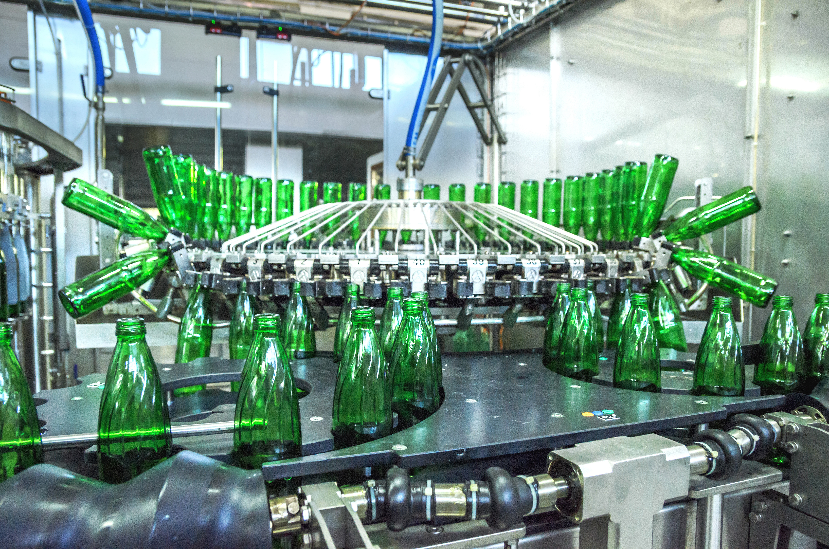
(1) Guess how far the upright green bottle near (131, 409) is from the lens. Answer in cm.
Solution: 87cm.
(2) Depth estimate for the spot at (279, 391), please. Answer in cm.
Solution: 88cm.
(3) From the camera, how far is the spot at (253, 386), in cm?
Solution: 88cm.
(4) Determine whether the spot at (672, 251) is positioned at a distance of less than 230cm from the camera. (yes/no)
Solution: Yes.
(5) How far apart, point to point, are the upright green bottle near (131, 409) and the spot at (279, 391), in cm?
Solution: 19cm.
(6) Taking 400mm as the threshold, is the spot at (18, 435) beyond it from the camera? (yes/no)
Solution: Yes.
